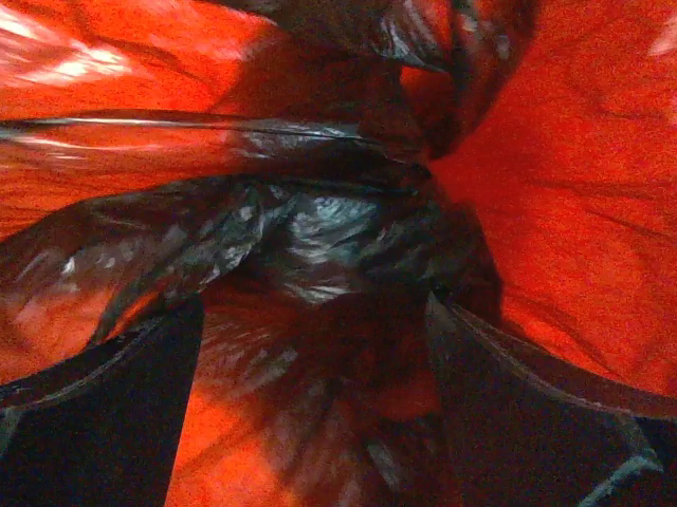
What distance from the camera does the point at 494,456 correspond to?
0.10m

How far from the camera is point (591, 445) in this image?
0.206ft

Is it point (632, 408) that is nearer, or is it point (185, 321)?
point (632, 408)

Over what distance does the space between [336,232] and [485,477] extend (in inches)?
3.43

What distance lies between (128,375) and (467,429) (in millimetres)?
79

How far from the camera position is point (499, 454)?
0.09 metres

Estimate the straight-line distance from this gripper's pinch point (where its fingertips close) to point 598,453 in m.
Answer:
0.10

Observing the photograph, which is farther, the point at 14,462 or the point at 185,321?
the point at 185,321

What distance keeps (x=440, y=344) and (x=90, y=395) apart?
9.5cm

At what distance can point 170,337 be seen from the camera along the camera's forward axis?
114mm

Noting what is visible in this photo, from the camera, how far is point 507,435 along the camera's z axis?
89 mm

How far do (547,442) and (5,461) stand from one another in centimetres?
7.7

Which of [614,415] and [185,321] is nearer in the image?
[614,415]

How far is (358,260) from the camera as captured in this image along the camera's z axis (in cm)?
16.3

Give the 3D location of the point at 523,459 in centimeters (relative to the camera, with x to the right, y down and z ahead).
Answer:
(3.3, 3.7, 8.3)

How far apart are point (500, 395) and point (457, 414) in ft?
0.10

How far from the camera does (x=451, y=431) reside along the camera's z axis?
4.91 inches

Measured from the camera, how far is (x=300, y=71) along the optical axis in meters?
0.15

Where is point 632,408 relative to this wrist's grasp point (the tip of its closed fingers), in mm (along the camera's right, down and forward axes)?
(50, 5, -84)

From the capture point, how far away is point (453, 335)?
0.12 meters

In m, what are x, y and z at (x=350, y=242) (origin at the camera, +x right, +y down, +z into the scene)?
(0.004, -0.004, 0.160)

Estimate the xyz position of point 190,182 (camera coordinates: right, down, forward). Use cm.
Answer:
(-5.1, -2.5, 15.6)

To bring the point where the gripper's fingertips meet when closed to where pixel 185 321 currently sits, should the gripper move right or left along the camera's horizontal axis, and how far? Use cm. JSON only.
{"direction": "left", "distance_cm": 3.5}

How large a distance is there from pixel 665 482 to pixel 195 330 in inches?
4.59
